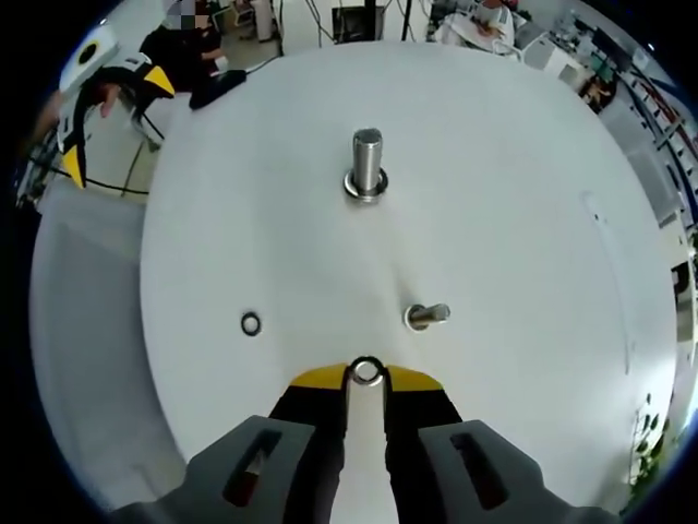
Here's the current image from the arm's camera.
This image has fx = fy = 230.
What distance separates the large upright bolt at [369, 165] from the camera? [cm] Roughly is fine. Digits only. Answer: 15
Which is the more distant of the washer at [366, 371] and pixel [417, 147]? Answer: pixel [417, 147]
Please report the distance between the lens and the small bolt at [428, 317]. [cm] Roughly is fine. Digits only. Answer: 13
I want the one farther from the camera, pixel [440, 75] or pixel [302, 124]. Answer: pixel [440, 75]
Which is at a greater distance from the camera, pixel [223, 116] or pixel [292, 356]? Answer: pixel [223, 116]
